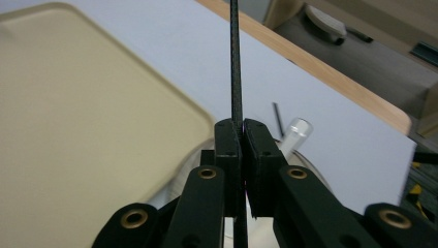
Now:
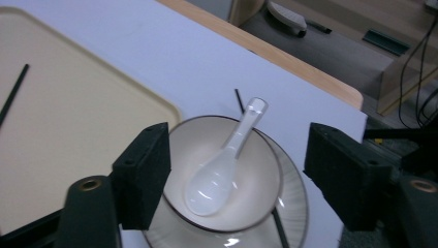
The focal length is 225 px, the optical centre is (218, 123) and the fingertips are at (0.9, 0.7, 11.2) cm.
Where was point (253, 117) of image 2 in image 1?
[295, 139]
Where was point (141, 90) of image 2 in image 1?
[178, 95]
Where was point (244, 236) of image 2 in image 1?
out of view
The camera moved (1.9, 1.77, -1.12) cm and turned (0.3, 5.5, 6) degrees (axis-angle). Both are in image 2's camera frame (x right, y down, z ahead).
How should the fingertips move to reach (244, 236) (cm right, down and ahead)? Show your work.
Same point in image 1: out of view, so can't triangulate
Depth by eye ≈ 22.7 cm
Right of the camera = (x - centre x) · depth / focal length = (244 - 218) · 22.7 / 225 = 2.6 cm
Down from the camera = (y - centre y) · depth / focal length = (236 - 123) · 22.7 / 225 = 11.4 cm
Offset = (right, down, depth) - fingertips = (2.6, 11.4, 22.7) - (0.9, 0.7, 11.2) = (1.7, 10.7, 11.5) cm
Between the fingers? no
